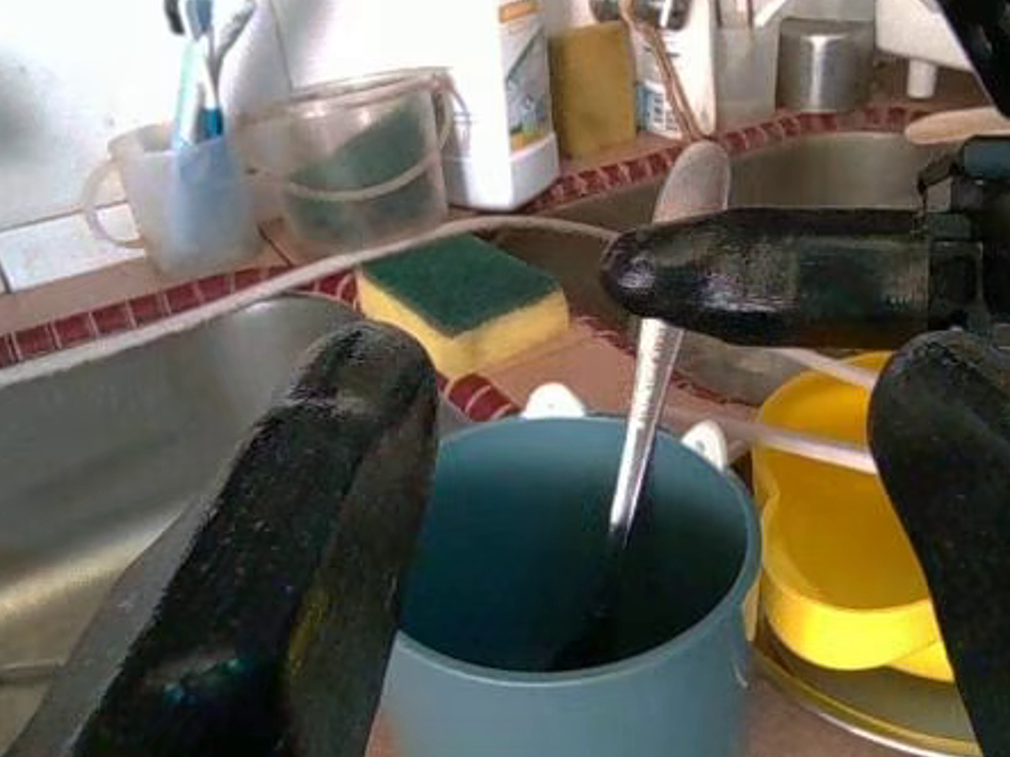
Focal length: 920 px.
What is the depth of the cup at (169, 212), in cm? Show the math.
Real size ≈ 9.3 cm
Opposite edges: (148, 126), (184, 274)
Apparent size = √((184 - 148)² + (274 - 126)²) = 152 px
Distance from the camera = focal length · real size / apparent size = 920 · 9.3 / 152 = 56.3 cm
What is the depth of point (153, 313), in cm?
50.8
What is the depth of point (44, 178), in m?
0.53
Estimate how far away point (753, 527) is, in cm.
18.1
